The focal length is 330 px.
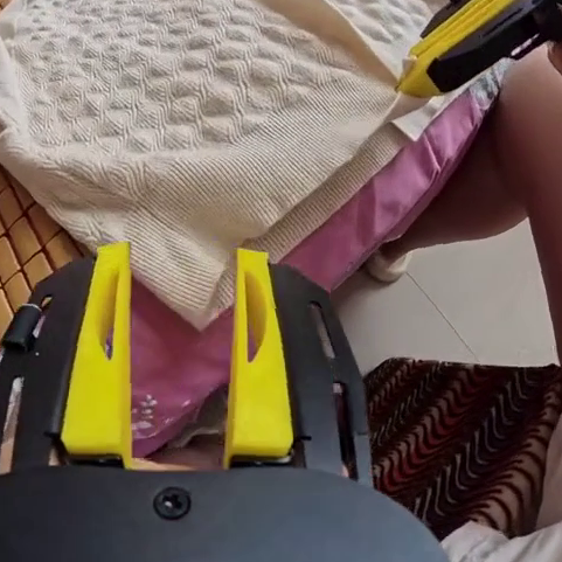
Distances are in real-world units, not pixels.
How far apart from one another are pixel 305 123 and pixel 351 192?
0.235ft

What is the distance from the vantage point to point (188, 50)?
0.281 metres

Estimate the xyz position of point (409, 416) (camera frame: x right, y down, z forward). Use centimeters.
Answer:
(21.8, 21.8, 51.3)

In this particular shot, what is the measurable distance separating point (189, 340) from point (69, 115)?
0.846 feet

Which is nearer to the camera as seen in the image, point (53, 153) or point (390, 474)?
point (53, 153)

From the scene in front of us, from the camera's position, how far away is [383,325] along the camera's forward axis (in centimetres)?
85.7

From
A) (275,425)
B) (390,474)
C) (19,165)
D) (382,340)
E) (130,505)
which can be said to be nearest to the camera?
(130,505)

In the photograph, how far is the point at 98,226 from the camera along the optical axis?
241mm

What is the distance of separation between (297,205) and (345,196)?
4.2 cm

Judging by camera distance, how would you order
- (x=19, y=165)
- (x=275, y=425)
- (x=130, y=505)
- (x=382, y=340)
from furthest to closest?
(x=382, y=340) > (x=19, y=165) > (x=275, y=425) > (x=130, y=505)

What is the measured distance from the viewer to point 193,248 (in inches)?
9.66

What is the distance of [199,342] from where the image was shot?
0.825ft

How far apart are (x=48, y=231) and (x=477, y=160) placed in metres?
0.546

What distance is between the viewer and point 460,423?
15.38 inches

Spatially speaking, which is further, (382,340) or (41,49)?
(382,340)

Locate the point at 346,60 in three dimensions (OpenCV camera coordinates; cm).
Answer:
(7.8, -21.3, 28.6)

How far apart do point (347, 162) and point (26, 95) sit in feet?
1.187

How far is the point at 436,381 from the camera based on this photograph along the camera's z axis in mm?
536

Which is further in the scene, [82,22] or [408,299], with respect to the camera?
[408,299]

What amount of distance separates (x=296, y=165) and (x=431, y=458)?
383mm

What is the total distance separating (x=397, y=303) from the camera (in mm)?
868

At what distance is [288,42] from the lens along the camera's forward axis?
289 mm

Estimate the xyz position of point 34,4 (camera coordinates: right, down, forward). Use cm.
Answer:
(-38.7, -47.8, 31.9)
